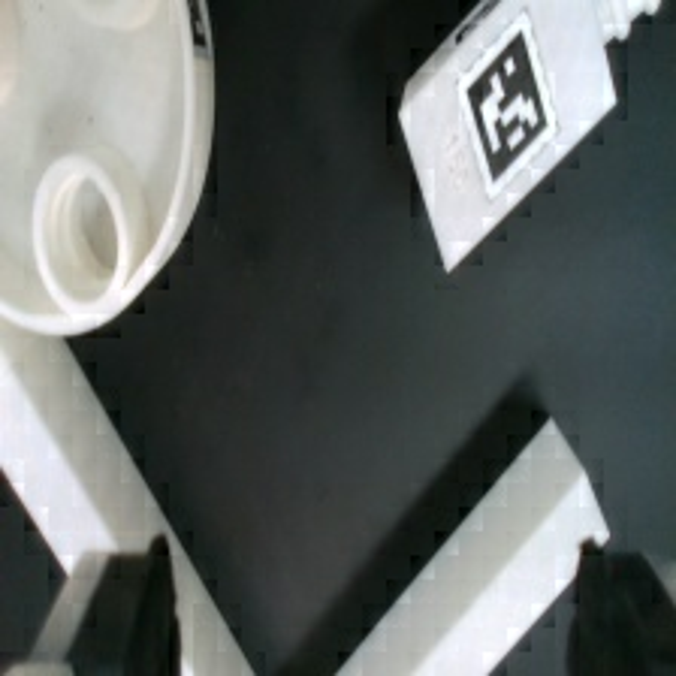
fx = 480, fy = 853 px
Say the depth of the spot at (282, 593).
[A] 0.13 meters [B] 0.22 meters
B
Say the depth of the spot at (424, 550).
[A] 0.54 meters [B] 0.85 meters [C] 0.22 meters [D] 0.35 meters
C
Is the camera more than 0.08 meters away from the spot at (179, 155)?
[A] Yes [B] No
A
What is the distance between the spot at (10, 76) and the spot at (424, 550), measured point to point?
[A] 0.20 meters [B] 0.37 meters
A
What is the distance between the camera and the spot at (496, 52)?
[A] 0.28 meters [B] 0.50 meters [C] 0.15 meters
C
